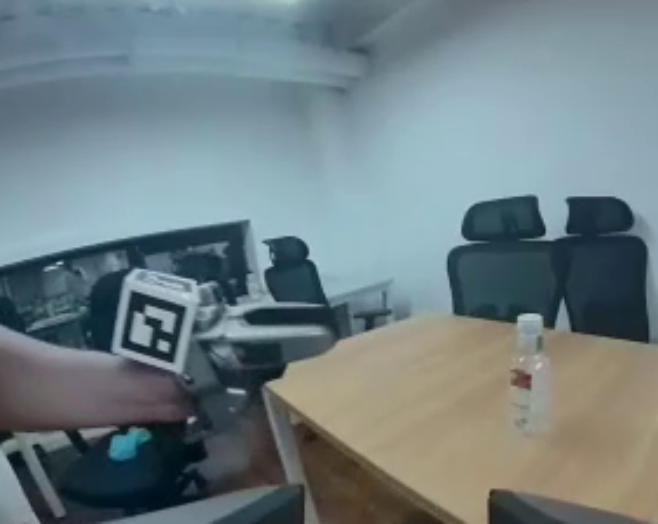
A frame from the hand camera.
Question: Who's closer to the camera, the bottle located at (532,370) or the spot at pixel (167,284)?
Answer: the spot at pixel (167,284)

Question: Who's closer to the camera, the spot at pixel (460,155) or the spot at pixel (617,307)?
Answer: the spot at pixel (617,307)

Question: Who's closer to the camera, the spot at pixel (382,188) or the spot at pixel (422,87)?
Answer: the spot at pixel (422,87)

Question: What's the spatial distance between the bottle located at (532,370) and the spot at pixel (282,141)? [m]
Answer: about 2.68 metres

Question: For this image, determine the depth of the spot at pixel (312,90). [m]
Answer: about 2.77 metres

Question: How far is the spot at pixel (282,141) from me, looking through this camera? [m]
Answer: about 2.77 metres

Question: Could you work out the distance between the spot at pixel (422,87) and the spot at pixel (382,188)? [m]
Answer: about 0.68 metres

